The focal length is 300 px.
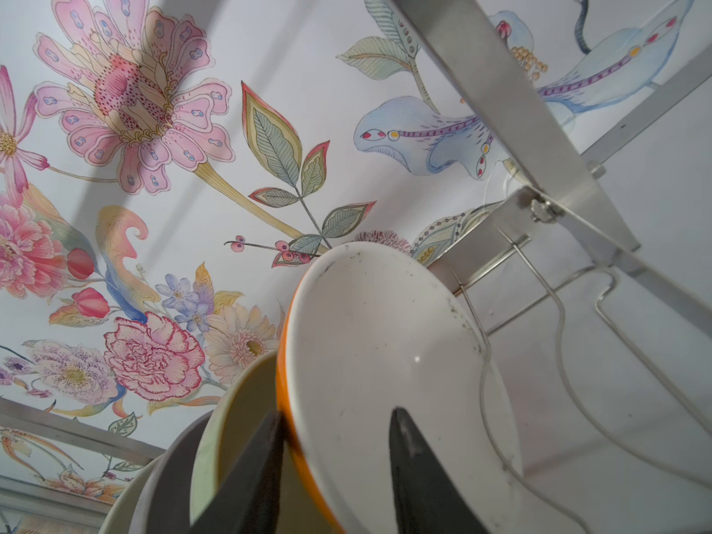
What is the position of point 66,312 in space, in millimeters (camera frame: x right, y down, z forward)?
(-344, 50, 330)

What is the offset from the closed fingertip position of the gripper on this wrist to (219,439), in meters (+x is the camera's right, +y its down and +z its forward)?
(-0.045, 0.017, 0.019)

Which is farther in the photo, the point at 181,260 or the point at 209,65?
the point at 181,260

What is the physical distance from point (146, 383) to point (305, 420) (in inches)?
17.25

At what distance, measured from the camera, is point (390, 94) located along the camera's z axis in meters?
0.239

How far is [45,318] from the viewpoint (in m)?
0.332

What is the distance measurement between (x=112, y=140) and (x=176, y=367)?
275mm

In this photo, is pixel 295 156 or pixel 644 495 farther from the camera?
pixel 295 156

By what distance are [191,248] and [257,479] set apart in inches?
11.23

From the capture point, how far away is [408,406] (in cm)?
14.6

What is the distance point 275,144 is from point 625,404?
0.269 metres

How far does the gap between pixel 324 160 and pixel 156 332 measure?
0.950 ft

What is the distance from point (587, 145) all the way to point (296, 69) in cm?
24.2

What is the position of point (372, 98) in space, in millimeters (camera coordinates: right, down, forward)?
(13, -130, 239)

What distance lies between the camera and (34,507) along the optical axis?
51.6 cm

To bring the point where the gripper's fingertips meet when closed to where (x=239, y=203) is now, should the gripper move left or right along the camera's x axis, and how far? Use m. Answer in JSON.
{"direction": "left", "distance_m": 0.105}

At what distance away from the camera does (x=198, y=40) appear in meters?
0.206

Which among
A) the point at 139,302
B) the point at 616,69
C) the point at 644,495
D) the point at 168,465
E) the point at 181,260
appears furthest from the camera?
the point at 139,302

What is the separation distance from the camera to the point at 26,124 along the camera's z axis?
0.223 metres

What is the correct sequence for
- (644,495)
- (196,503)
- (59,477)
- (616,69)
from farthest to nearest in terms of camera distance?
1. (59,477)
2. (616,69)
3. (644,495)
4. (196,503)

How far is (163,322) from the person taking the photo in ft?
1.142

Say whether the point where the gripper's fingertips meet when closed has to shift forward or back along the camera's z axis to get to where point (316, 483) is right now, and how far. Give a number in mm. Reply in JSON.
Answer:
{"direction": "back", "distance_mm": 18}

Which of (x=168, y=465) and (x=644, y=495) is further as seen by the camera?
(x=168, y=465)

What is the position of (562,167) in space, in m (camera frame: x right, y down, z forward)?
(0.092, -0.042, 0.140)

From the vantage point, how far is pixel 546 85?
0.244 meters

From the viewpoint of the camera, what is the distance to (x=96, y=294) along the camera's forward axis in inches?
12.63

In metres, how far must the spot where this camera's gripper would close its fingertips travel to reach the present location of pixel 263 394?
0.059
